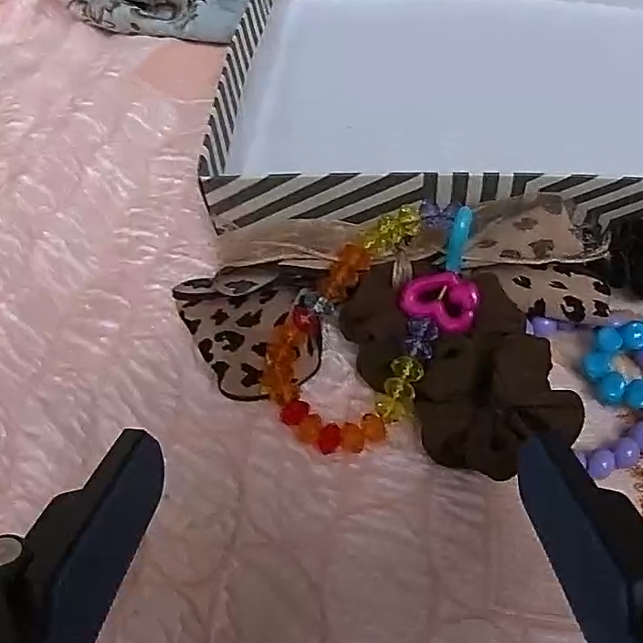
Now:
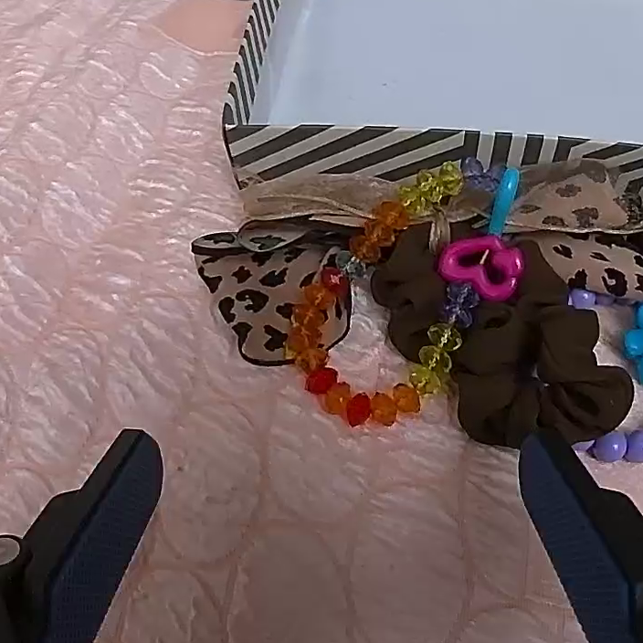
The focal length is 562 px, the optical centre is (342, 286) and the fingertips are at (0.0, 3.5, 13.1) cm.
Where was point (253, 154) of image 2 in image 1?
[227, 203]
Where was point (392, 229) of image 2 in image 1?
[355, 270]
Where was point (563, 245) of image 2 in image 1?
[522, 276]
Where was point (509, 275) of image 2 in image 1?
[466, 308]
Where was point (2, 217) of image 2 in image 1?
out of view
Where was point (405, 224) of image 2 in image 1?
[368, 265]
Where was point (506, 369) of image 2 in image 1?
[462, 396]
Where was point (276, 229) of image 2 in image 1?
[248, 274]
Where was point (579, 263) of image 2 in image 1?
[538, 292]
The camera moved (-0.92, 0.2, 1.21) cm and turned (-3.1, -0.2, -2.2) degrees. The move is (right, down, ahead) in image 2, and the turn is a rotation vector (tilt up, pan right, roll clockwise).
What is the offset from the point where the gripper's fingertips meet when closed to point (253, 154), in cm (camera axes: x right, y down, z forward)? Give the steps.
Same point in image 1: (227, 203)
Lens distortion: small
With the camera's turn undone = (227, 203) rotated by (3.1, 0.2, 2.2) degrees = (232, 167)
Parallax in x = 232 - 253 = -21 px
Pixels from centre = 232 - 342 = -110 px
Depth = (focal length * move right - pixels from centre * move ahead) / parallax = (562 * (-0.92) - (-110) * 1.21) / (-21) = (-517.04 - (-133.1)) / (-21) = -383.94 / (-21) = 18.3 cm
Right of the camera = (x - centre x) * depth / focal length = (253 - 342) * 18.3 / 562 = -2.9 cm
Down from the camera = (y - centre y) * depth / focal length = (154 - 286) * 18.3 / 562 = -4.3 cm
Offset = (right, down, depth) - fingertips = (-2.9, -4.3, 18.3) - (0.0, 3.5, 13.1) = (-2.9, -7.8, 5.2) cm
If I closed now, would that point be between the fingertips? no
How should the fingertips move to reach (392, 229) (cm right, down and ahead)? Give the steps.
Same point in image 1: (355, 270)
Lens distortion: small
With the camera's turn undone = (355, 270) rotated by (3.1, 0.2, 2.2) degrees = (358, 240)
Parallax in x = 358 - 392 = -34 px
Pixels from centre = 358 - 342 = 16 px
Depth = (focal length * move right - pixels from centre * move ahead) / parallax = (562 * (-0.92) - 16 * 1.21) / (-34) = (-517.04 - 19.36) / (-34) = -536.4 / (-34) = 15.8 cm
Right of the camera = (x - centre x) * depth / focal length = (392 - 342) * 15.8 / 562 = 1.4 cm
Down from the camera = (y - centre y) * depth / focal length = (229 - 286) * 15.8 / 562 = -1.6 cm
Offset = (right, down, depth) - fingertips = (1.4, -1.6, 15.8) - (0.0, 3.5, 13.1) = (1.4, -5.1, 2.7) cm
If I closed now, would that point be between the fingertips? no
